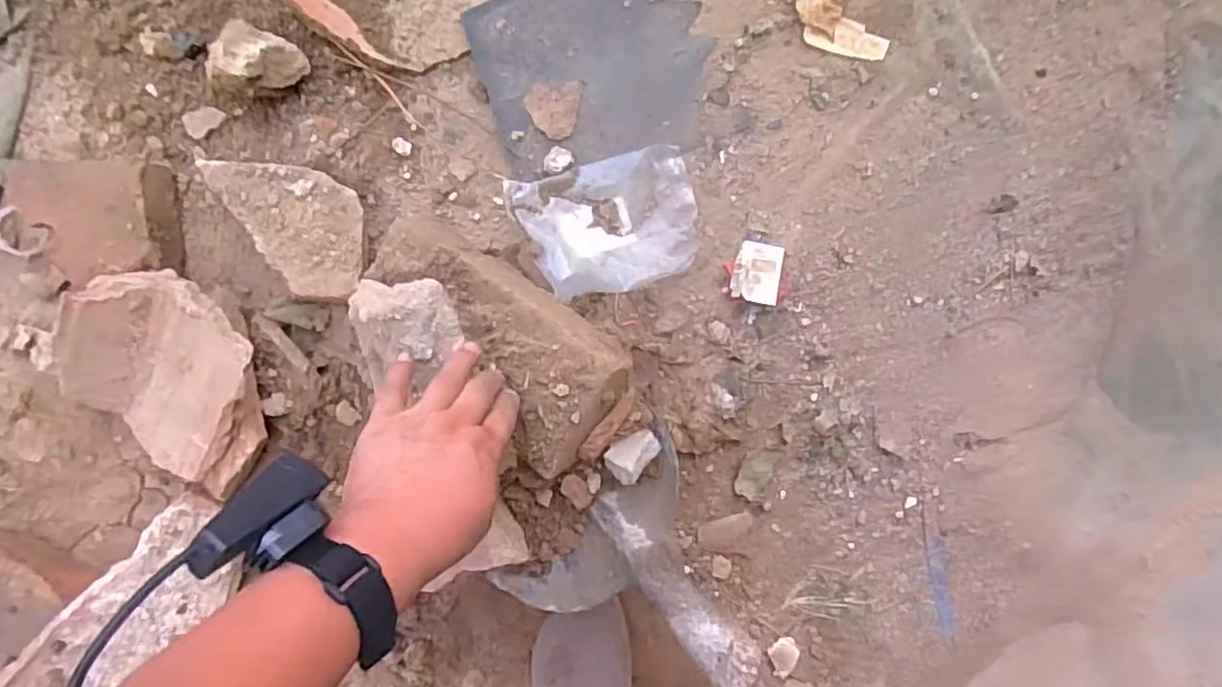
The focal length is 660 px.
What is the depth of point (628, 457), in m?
0.540
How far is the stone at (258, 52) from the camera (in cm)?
56.1
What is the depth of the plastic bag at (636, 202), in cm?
60.8
